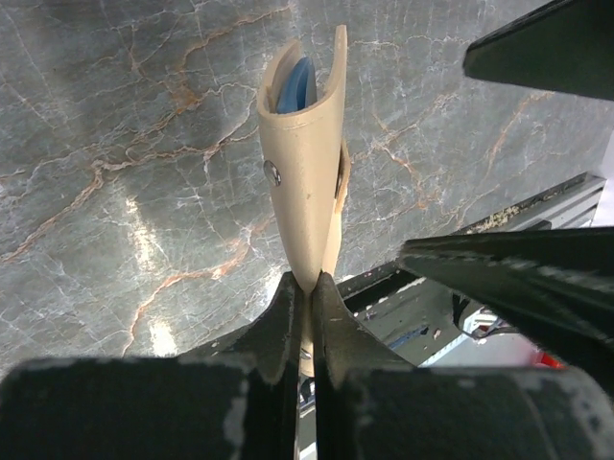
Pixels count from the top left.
Measured from the camera, point [554, 302] is 106 mm away.
Point [519, 196] appears at a camera distance of 450 mm.
Of the pair point [606, 297] and point [147, 140], the one farther out is point [147, 140].
